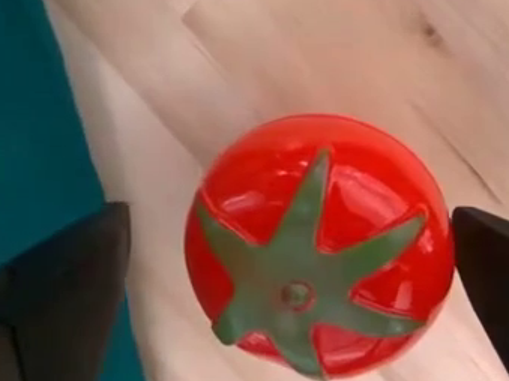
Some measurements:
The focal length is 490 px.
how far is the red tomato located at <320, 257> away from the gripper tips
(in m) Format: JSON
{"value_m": 0.022}

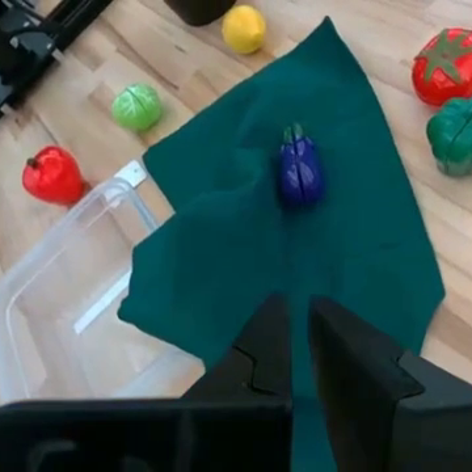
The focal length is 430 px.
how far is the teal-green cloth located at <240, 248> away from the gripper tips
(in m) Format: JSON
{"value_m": 0.177}

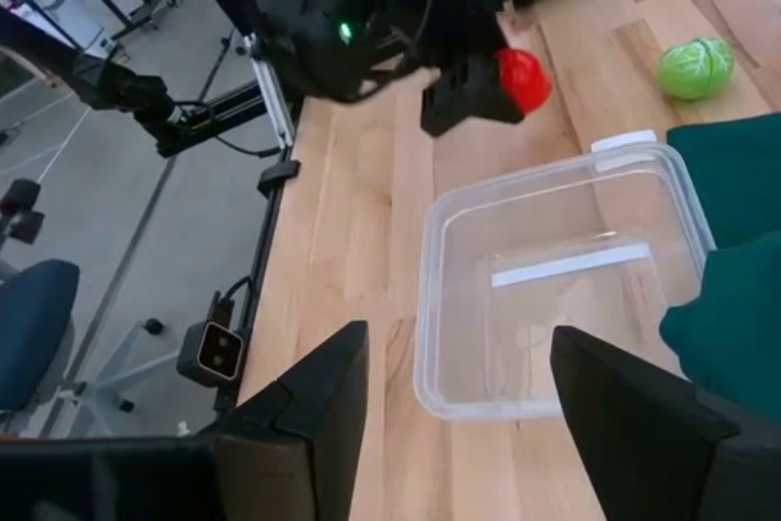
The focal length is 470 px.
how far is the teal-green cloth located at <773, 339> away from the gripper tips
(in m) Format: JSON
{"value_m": 0.153}

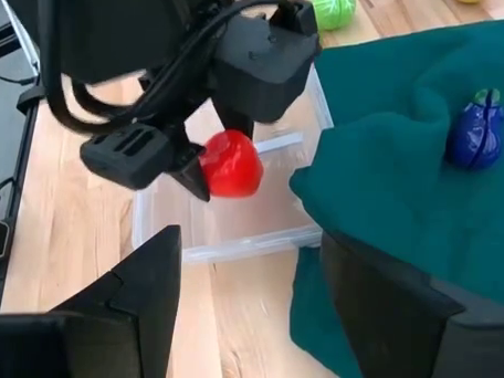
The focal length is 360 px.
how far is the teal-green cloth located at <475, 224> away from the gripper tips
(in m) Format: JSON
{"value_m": 0.241}

